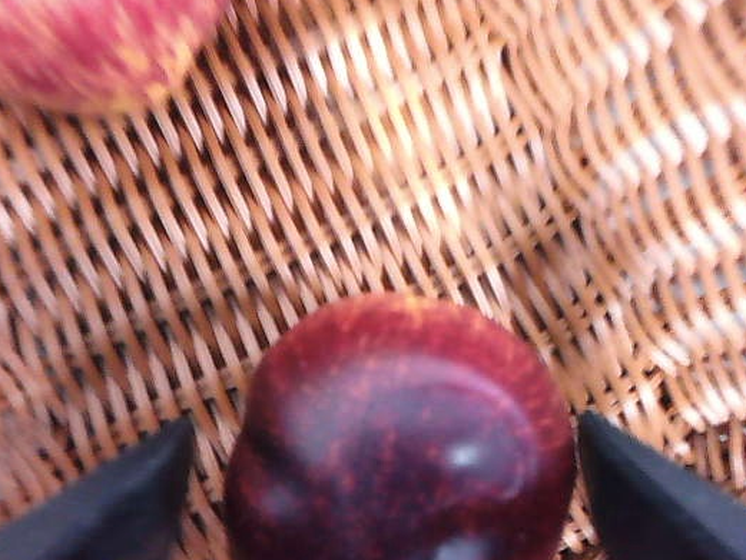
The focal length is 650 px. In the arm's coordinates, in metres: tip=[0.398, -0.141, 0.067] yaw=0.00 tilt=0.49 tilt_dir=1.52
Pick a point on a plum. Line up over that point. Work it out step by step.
Plum: pixel (401, 459)
Going straight down, the gripper lands at: (392, 432)
Error right in the picture: about 0.000 m
Error up in the picture: about 0.000 m
Picture right, in the arm's axes = (cos(yaw), sin(yaw)) = (cos(0.00), sin(0.00)) = (1.000, 0.000)
Picture up, in the arm's axes = (-sin(yaw), cos(yaw)) = (0.000, 1.000)
Move = error right * picture right + error up * picture up = 0.000 * (1.000, 0.000) + 0.000 * (0.000, 1.000) = (0.000, 0.000) m
New position = tip + move = (0.398, -0.141) + (0.000, 0.000) = (0.398, -0.141) m
Distance to move = sqrt(0.000^2 + 0.000^2) = 0.000 m
Lined up already (within 0.02 m)? 0.000 < 0.02, so yes
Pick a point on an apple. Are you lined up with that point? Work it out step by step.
Apple: pixel (69, 12)
Going straight down, the gripper lands at: (392, 432)
Error right in the picture: about -0.050 m
Error up in the picture: about 0.066 m
Picture right, in the arm's axes = (cos(yaw), sin(yaw)) = (cos(0.00), sin(0.00)) = (1.000, 0.000)
Picture up, in the arm's axes = (-sin(yaw), cos(yaw)) = (0.000, 1.000)
Move = error right * picture right + error up * picture up = -0.050 * (1.000, 0.000) + 0.066 * (0.000, 1.000) = (-0.050, 0.066) m
New position = tip + move = (0.398, -0.141) + (-0.050, 0.066) = (0.348, -0.075) m
Distance to move = sqrt((-0.050)^2 + 0.066^2) = 0.083 m
Lined up (within 0.02 m)? 0.083 >= 0.02, so no
